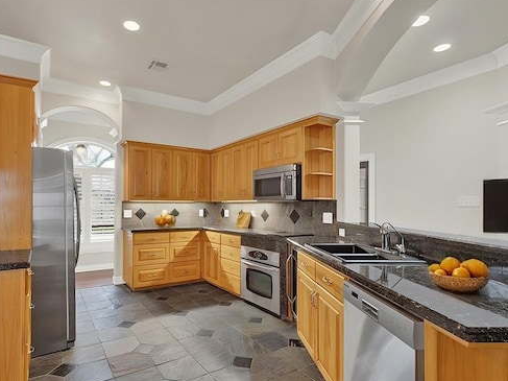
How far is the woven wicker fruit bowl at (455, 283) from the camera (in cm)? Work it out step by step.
Endpoints: (429, 276), (488, 281)
Actual size ~ 25.1 cm
Apparent size = sqrt((488 - 429)**2 + (281 - 276)**2) = 59 px
Focal length ~ 290 px
Distance from the camera = focal length * actual size / apparent size = 290 * 25.1 / 59 = 123.4 cm
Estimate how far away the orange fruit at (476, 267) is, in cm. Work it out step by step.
Endpoints: (460, 266), (487, 266)
Actual size ~ 11.7 cm
Apparent size = 487 - 460 = 27 px
Distance from the camera = focal length * actual size / apparent size = 290 * 11.7 / 27 = 125.7 cm
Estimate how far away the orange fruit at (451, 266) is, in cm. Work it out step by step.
Endpoints: (443, 270), (456, 258)
Actual size ~ 8.3 cm
Apparent size = sqrt((456 - 443)**2 + (270 - 258)**2) = 18 px
Distance from the camera = focal length * actual size / apparent size = 290 * 8.3 / 18 = 133.7 cm
